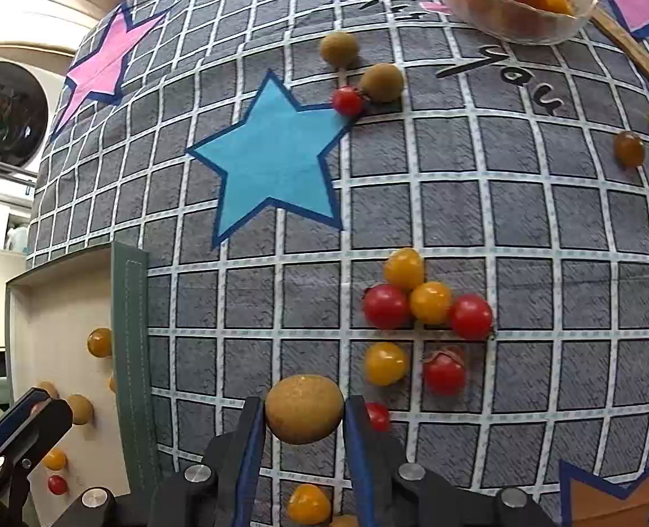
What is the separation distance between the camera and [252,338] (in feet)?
0.65

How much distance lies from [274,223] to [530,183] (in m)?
0.15

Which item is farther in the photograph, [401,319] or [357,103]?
[357,103]

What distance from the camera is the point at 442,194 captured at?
0.591ft

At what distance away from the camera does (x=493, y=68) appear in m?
0.18

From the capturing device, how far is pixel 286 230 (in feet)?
0.67

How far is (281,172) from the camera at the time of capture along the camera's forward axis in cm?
21.2

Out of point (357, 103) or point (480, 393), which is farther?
point (357, 103)

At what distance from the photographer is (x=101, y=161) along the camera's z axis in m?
0.28

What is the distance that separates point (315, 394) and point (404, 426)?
0.08m

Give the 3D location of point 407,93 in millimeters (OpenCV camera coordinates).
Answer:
(53, -109, 197)

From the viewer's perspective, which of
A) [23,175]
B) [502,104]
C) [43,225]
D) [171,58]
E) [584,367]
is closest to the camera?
[584,367]

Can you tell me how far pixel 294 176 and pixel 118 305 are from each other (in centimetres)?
14.1

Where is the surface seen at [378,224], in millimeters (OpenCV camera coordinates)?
(30, -22, 189)

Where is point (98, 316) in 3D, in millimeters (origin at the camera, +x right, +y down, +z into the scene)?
(-186, 37, 239)

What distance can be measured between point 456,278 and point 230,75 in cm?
22.2

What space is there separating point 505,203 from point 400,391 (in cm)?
11.6

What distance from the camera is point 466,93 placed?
7.29 inches

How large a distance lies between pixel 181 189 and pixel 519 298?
0.753ft

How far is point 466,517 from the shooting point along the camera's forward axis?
0.180 feet

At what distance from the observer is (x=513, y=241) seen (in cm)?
16.4

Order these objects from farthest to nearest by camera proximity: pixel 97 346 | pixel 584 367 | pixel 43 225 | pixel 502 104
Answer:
pixel 43 225, pixel 97 346, pixel 502 104, pixel 584 367

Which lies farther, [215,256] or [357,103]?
[215,256]
